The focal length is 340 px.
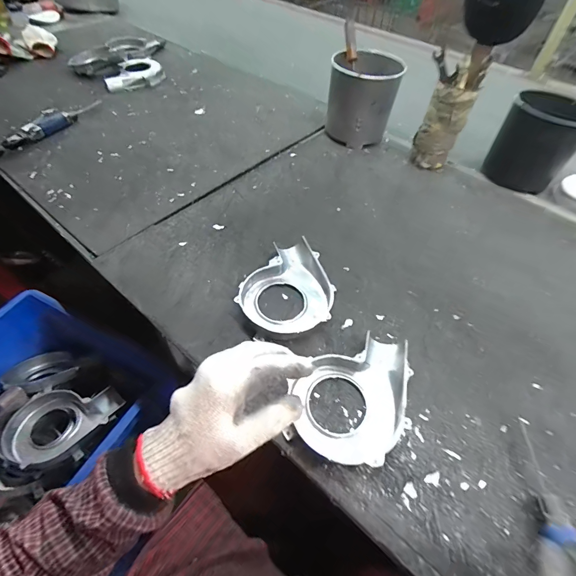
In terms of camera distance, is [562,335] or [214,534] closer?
[214,534]

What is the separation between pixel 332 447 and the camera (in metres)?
0.423

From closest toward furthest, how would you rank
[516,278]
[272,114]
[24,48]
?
[516,278]
[272,114]
[24,48]

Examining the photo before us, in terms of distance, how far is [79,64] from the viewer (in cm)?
107.0

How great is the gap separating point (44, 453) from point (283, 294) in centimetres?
53.6

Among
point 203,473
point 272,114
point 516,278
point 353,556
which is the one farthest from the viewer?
point 272,114

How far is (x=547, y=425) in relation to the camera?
482mm

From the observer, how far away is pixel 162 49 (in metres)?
1.273

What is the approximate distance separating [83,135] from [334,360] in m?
0.860

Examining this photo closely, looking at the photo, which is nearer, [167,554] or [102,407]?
[167,554]

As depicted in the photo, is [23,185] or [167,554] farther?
[23,185]

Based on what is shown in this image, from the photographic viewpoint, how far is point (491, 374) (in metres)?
0.521

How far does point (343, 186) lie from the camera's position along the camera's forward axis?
2.609 ft

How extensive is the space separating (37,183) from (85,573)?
75.2 cm

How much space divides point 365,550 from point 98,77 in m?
1.408

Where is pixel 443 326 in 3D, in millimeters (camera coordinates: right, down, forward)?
(261, 65, 572)

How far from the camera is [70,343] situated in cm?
83.6

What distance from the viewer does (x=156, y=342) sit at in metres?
0.921

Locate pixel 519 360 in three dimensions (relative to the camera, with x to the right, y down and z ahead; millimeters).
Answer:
(365, 115, 540)

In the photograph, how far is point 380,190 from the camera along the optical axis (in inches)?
31.41

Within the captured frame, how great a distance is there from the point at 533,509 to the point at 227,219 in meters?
0.653

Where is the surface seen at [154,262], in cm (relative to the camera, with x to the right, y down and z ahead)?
(-23.9, -4.5, 61.3)

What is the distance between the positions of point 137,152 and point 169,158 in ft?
0.297
